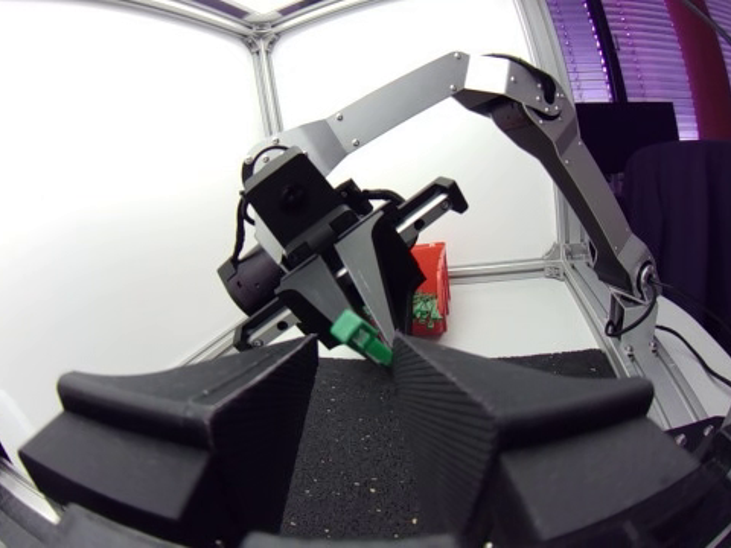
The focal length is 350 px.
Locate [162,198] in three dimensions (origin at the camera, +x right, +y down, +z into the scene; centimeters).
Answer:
(-38.3, -13.7, 55.8)

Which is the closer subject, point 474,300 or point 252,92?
point 474,300

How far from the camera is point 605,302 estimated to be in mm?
500

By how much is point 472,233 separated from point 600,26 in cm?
246.8

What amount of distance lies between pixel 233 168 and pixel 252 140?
0.116m

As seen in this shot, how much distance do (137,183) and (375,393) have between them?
531 millimetres

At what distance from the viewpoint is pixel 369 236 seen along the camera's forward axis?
170 mm

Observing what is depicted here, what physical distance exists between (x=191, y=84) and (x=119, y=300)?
1.583 ft

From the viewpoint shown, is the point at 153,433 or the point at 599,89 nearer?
the point at 153,433

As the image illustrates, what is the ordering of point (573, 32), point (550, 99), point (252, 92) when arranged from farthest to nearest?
point (573, 32)
point (252, 92)
point (550, 99)

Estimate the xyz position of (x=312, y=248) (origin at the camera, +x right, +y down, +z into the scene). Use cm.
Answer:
(-3.0, -1.4, 19.4)

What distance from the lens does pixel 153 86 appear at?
506 millimetres

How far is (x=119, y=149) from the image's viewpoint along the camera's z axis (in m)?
0.458

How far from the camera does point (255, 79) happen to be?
81.6 centimetres

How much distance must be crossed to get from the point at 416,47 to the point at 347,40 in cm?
18.5

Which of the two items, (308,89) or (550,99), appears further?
(308,89)

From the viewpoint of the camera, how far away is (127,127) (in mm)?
468

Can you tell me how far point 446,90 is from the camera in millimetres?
294

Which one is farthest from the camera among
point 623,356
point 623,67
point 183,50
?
point 623,67

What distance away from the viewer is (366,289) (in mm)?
149

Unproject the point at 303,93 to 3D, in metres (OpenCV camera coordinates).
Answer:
(-0.165, -0.485, 0.830)

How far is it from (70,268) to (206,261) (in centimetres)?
31.1

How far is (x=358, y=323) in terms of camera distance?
0.287 ft
